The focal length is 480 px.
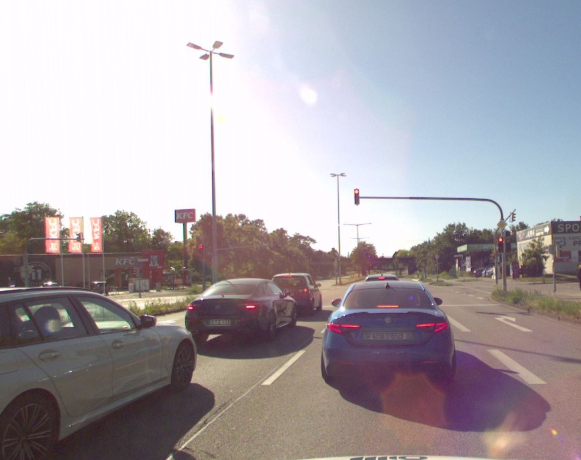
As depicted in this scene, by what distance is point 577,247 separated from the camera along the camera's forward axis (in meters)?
51.0

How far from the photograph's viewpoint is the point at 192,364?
276 inches

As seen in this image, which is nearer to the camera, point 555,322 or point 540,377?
point 540,377

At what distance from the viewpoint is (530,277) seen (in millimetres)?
49820

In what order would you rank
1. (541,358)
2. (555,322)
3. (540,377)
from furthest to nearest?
(555,322)
(541,358)
(540,377)

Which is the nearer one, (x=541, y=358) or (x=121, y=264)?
(x=541, y=358)

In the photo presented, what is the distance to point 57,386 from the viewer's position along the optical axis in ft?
14.2

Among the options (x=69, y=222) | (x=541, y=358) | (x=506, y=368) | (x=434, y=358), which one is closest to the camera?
(x=434, y=358)

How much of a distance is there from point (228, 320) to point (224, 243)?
220 feet

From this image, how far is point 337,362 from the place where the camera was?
607 centimetres

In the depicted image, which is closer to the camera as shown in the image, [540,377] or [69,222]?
[540,377]

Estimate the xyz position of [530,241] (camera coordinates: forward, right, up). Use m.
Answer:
(60.28, 32.32, -1.35)

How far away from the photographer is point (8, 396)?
3.82 metres

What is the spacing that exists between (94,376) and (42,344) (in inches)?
24.9

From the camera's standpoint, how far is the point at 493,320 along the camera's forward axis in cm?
1409

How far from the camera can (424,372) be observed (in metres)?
5.87

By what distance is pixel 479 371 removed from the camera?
22.5ft

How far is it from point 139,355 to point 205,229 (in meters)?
70.6

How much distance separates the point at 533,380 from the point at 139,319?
16.9 feet

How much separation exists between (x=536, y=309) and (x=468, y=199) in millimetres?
9812

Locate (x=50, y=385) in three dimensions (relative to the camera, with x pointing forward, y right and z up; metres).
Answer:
(4.26, -1.88, -1.25)

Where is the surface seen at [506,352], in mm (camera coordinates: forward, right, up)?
(8433, 4106, -2263)

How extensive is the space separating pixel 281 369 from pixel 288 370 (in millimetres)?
155
